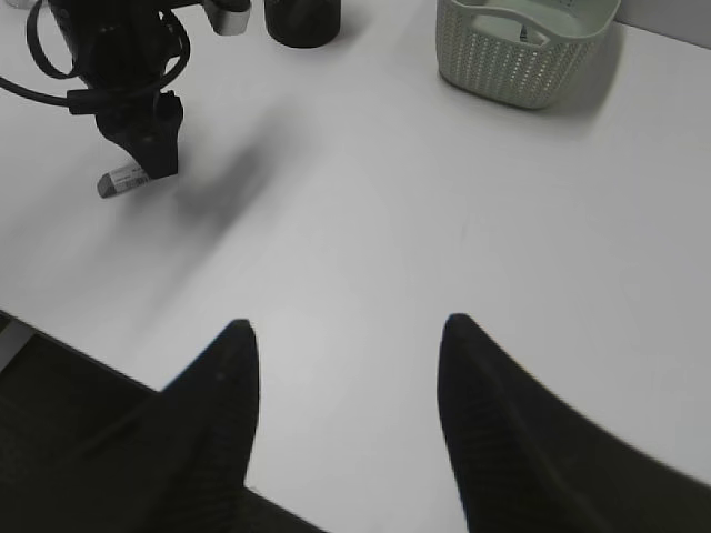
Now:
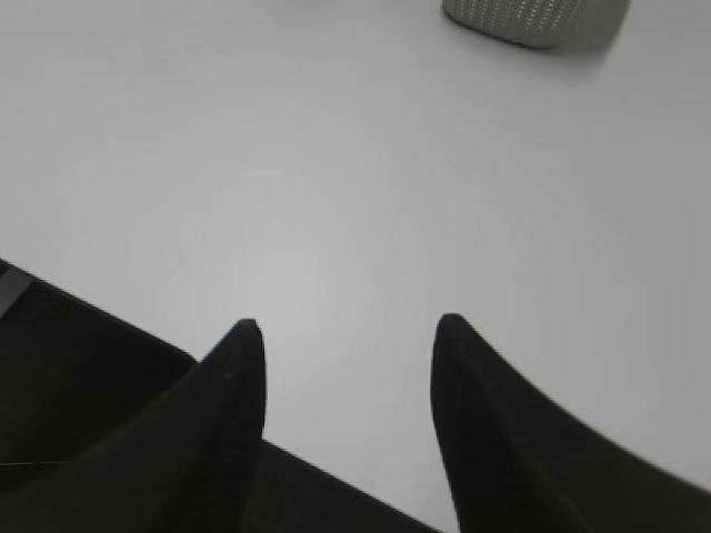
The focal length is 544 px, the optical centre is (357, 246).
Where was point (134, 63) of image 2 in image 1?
hidden
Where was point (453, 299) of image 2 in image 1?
hidden
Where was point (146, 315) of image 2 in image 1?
[148, 368]
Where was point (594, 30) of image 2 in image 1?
[586, 92]
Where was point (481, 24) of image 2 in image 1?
[477, 88]
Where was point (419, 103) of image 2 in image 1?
[418, 161]
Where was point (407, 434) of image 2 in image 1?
[405, 492]
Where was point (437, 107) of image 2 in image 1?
[435, 164]
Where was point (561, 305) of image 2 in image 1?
[559, 360]
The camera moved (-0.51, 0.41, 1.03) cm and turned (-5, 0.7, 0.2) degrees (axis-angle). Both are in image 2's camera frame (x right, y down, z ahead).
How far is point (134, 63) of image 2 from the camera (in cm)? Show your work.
Same point in image 1: hidden, so can't triangulate
Depth by eye ~ 46.1 cm
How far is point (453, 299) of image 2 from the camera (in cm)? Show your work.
Same point in image 1: hidden, so can't triangulate
Depth by eye ~ 36.8 cm
